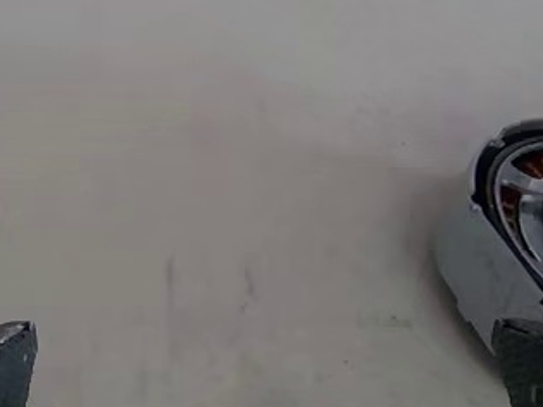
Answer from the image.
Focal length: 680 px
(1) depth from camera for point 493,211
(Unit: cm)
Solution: That's 17.4 cm.
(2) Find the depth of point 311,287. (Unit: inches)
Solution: 6.8 in, roughly.
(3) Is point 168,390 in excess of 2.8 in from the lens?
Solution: Yes
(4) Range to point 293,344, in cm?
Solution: 15.9 cm.
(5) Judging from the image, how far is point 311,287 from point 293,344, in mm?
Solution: About 19 mm apart.
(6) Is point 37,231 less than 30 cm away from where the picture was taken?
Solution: Yes
